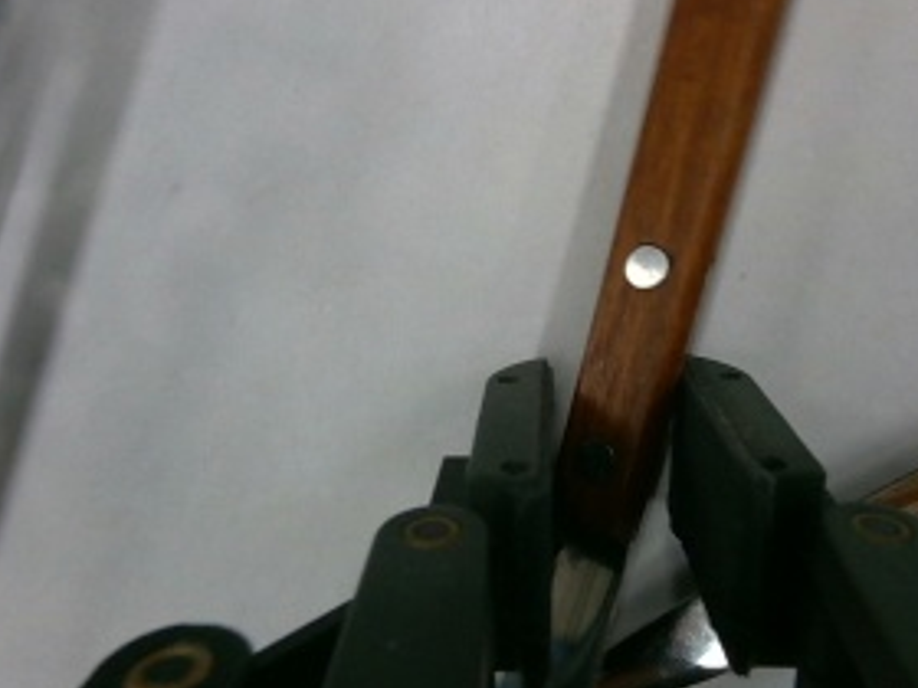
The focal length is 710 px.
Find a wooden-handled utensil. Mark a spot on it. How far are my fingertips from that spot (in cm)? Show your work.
Where the fingertips would meet: pixel (614, 415), depth ~ 11.4 cm
Wooden-handled utensil: pixel (660, 221), depth ~ 8.6 cm
Ahead = object depth - fingertip depth = 8.6 - 11.4 = -2.8 cm
Right of the fingertips ~ 0.3 cm
Down from the fingertips ~ -2.5 cm
Distance = sqrt(ahead**2 + right**2 + down**2) = sqrt((-2.8)**2 + 0.3**2 + (-2.5)**2) = 3.8 cm
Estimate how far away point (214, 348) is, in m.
0.110
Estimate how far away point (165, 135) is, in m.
0.108
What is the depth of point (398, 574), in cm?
6.0
